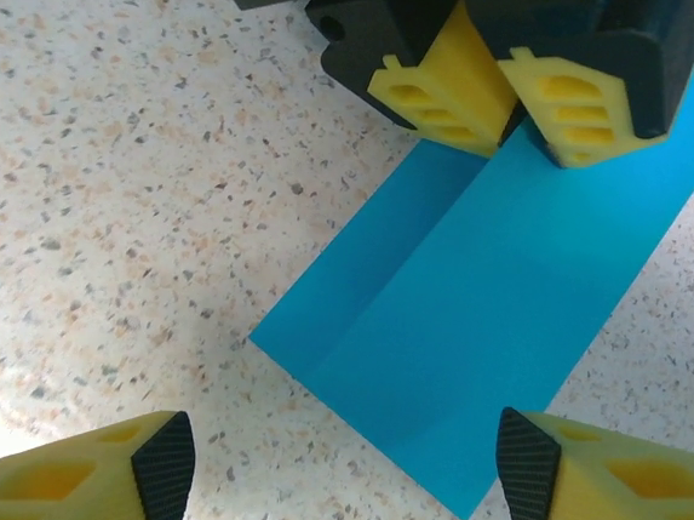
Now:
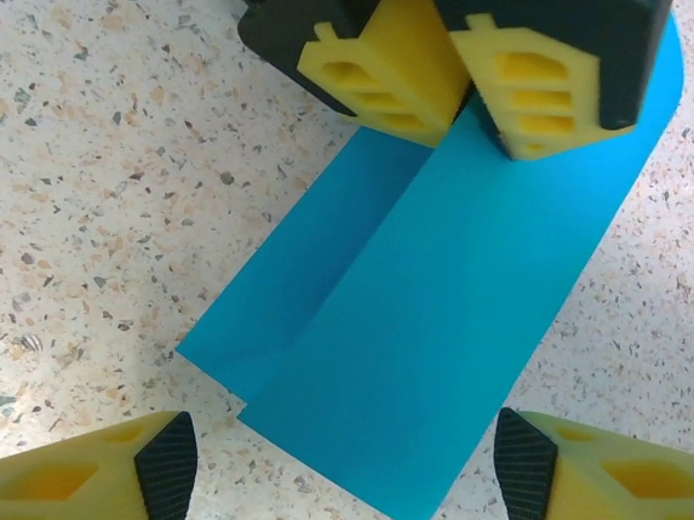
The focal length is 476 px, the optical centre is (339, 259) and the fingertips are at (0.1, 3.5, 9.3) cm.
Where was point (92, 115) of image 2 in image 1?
[187, 134]
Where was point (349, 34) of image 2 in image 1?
[411, 63]
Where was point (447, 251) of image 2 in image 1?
[493, 255]
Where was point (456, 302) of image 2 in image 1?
[501, 303]
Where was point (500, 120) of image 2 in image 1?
[547, 132]
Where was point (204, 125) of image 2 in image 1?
[278, 142]
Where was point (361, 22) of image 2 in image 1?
[420, 54]
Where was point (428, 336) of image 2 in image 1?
[474, 333]
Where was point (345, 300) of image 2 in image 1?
[399, 295]
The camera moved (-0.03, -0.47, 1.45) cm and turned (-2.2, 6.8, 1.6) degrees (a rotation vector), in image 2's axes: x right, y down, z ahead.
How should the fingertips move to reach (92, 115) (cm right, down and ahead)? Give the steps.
In image 1: (187, 134)
Lens distortion: small, but the point shifts too little to triangulate reliably
Depth by eye ≈ 11.8 cm
Right of the camera = (x - centre x) · depth / focal length = (92 - 339) · 11.8 / 476 = -6.1 cm
Down from the camera = (y - centre y) · depth / focal length = (115 - 259) · 11.8 / 476 = -3.6 cm
From the fingertips = (right, down, depth) - fingertips = (-6.1, -3.6, 11.8) - (0.1, 3.5, 9.3) = (-6.2, -7.1, 2.5) cm
If I closed now, would that point be between the fingertips? no
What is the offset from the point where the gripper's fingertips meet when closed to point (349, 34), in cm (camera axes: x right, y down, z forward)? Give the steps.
In image 1: (411, 63)
Lens distortion: small
Without the rotation = (411, 63) rotated by (2.2, -6.8, -1.6) degrees = (349, 42)
Parallax in y = 42 - 34 = 8 px, too small to triangulate
Depth by eye ≈ 7.5 cm
Right of the camera = (x - centre x) · depth / focal length = (349 - 339) · 7.5 / 476 = 0.2 cm
Down from the camera = (y - centre y) · depth / focal length = (34 - 259) · 7.5 / 476 = -3.5 cm
From the fingertips = (right, down, depth) - fingertips = (0.2, -3.5, 7.5) - (0.1, 3.5, 9.3) = (0.1, -7.0, -1.8) cm
If I closed now, would that point be between the fingertips? no
